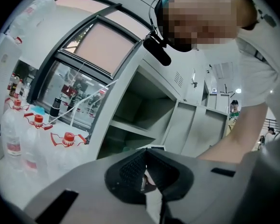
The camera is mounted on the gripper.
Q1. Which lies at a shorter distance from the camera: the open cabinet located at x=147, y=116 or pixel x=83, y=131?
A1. Should be the open cabinet located at x=147, y=116.

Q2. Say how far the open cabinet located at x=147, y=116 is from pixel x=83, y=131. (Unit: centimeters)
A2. About 74.1 cm.

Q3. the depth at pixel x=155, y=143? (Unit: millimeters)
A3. 353 mm from the camera.

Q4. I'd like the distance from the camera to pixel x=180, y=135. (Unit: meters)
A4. Its depth is about 0.288 m.

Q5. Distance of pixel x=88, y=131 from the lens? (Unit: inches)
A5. It's roughly 28.9 in from the lens.

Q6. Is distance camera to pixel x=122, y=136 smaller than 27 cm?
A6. no

